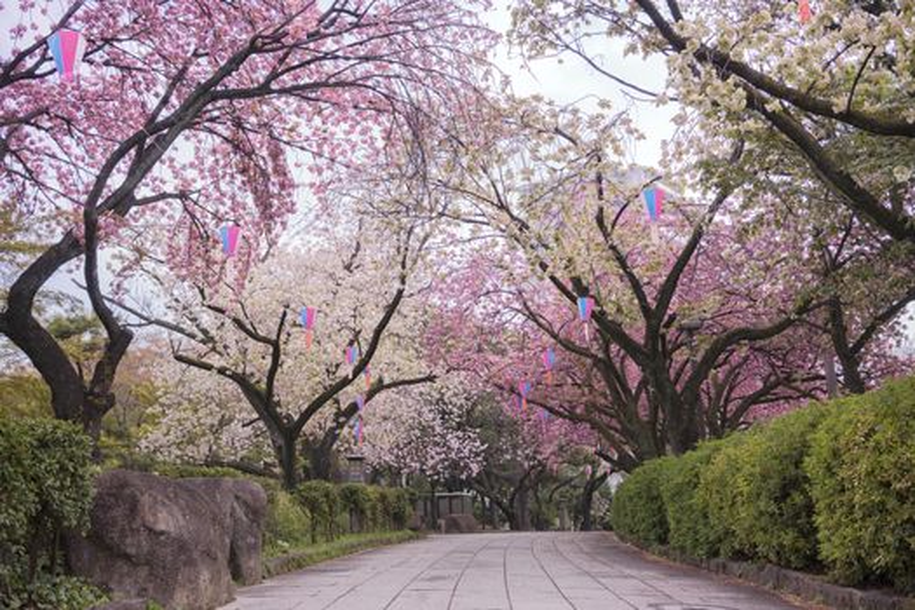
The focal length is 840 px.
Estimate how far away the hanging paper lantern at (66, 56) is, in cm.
573.4
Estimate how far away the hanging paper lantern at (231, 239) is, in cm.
958.6
